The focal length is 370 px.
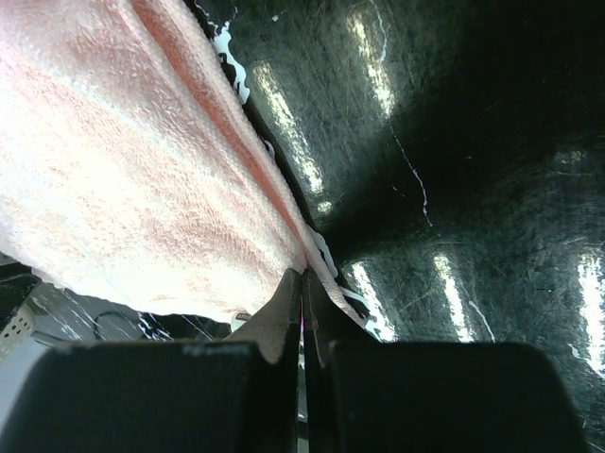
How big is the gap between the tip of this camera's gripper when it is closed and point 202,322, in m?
0.126

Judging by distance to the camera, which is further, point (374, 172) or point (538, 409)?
point (374, 172)

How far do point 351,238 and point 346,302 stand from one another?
3.7cm

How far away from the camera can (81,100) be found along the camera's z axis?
13.1cm

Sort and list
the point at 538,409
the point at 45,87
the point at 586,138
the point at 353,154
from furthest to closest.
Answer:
1. the point at 45,87
2. the point at 353,154
3. the point at 586,138
4. the point at 538,409

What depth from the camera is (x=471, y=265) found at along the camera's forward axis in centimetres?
11.4

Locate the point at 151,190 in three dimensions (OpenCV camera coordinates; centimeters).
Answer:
(-6.3, -1.6, 15.0)

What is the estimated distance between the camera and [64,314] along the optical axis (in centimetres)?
43.7

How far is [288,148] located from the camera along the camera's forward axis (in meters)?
0.118

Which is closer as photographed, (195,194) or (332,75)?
(332,75)

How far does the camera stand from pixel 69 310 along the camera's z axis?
0.412 m

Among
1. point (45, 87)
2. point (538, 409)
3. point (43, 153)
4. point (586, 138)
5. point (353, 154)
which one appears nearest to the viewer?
point (538, 409)

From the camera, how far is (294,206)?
0.129m

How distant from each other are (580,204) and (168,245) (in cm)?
15.4

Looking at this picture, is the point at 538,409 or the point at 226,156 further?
the point at 226,156

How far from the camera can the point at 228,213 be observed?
14.0 centimetres

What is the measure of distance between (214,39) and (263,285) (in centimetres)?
9.6

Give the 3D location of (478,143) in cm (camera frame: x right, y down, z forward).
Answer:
(4.2, -2.1, 8.9)

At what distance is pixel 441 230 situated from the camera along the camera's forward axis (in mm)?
111

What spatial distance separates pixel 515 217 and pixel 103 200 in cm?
16.6

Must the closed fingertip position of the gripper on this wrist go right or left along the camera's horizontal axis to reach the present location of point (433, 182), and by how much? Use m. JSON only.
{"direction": "right", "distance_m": 0.037}

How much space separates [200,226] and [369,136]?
8.2 centimetres

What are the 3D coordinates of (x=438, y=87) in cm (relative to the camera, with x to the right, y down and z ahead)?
(3.1, -3.3, 8.5)

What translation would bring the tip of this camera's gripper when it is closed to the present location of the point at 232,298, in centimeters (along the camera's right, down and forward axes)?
(-3.4, 1.4, 2.9)

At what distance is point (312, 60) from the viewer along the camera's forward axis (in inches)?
3.76

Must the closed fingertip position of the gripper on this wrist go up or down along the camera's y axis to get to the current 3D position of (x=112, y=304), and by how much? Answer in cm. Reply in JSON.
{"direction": "down", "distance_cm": 4.4}

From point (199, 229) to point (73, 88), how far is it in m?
0.067
